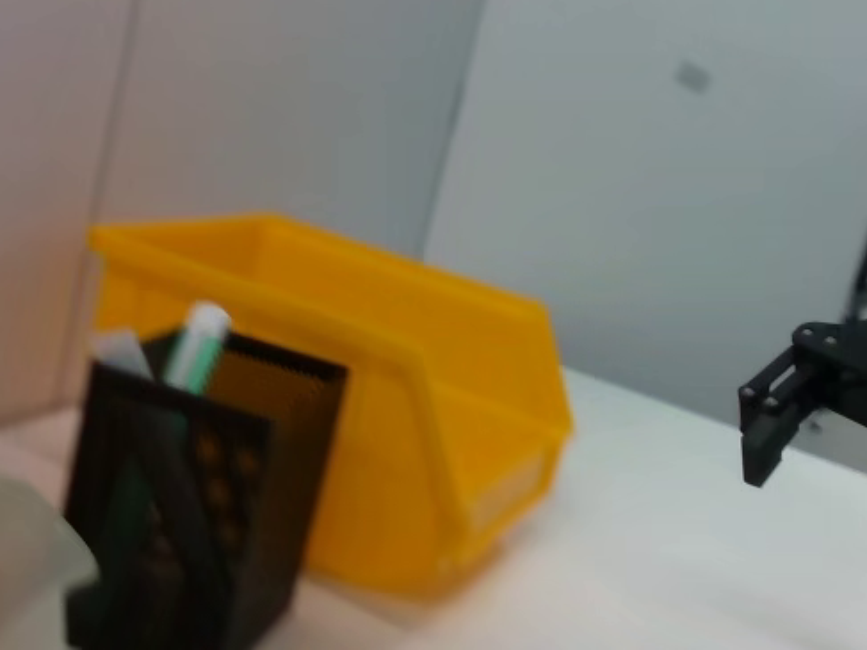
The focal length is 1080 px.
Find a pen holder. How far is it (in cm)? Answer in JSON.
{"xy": [194, 488], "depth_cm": 37.7}
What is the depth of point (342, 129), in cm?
79.4
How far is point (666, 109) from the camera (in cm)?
104.0
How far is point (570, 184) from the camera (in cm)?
103.2
